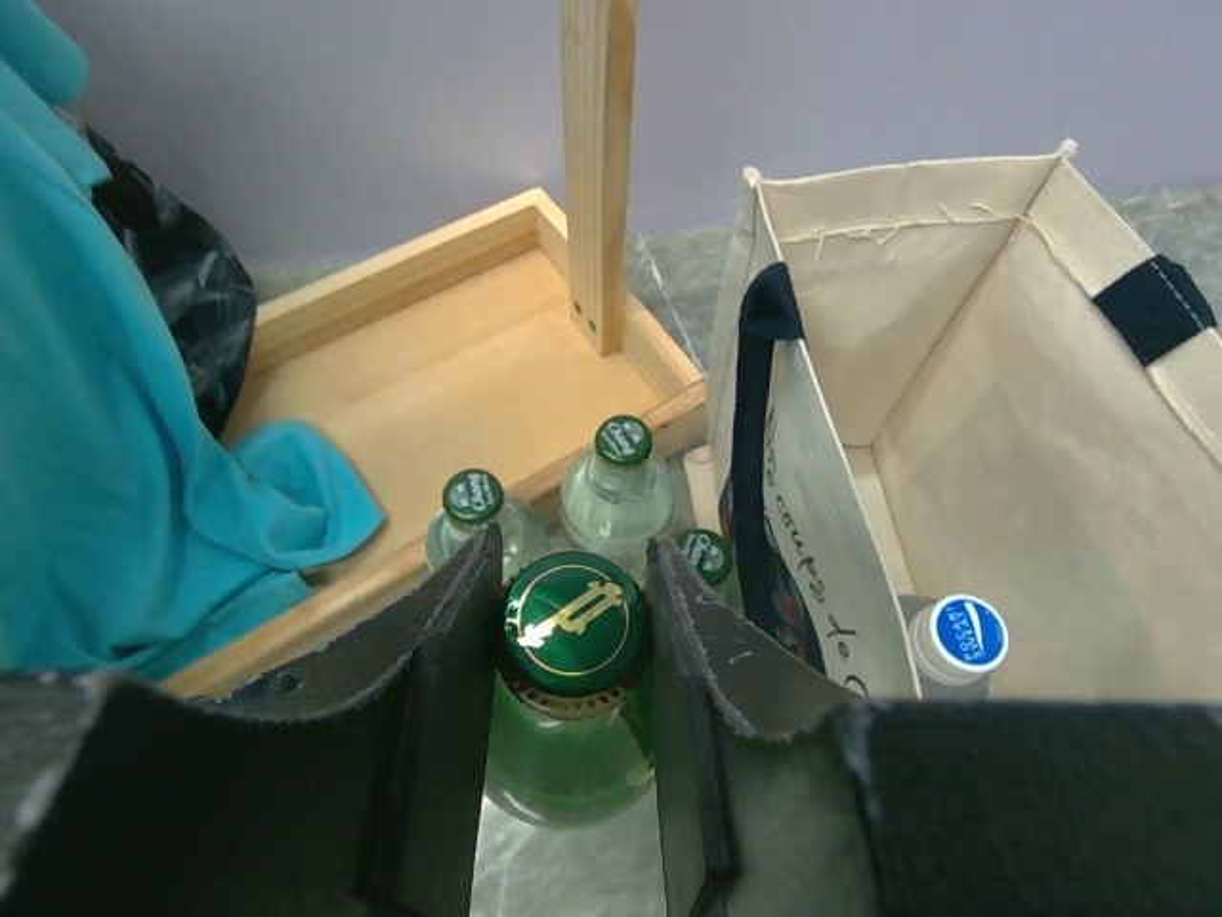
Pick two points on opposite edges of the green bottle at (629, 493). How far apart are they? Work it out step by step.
True size: about 6.0 cm
Endpoints: (573, 463), (673, 518)
Size in pixels = sqrt((673 - 573)^2 + (518 - 463)^2) = 114 px
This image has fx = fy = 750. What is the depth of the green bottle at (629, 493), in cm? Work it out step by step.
Depth = focal length * true size / size in pixels = 750 * 6.0 / 114 = 39.5 cm
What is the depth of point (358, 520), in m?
0.492
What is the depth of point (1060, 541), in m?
0.367
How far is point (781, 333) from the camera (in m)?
0.277
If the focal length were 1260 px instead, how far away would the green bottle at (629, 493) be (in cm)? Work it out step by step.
Depth = focal length * true size / size in pixels = 1260 * 6.0 / 114 = 66.3 cm
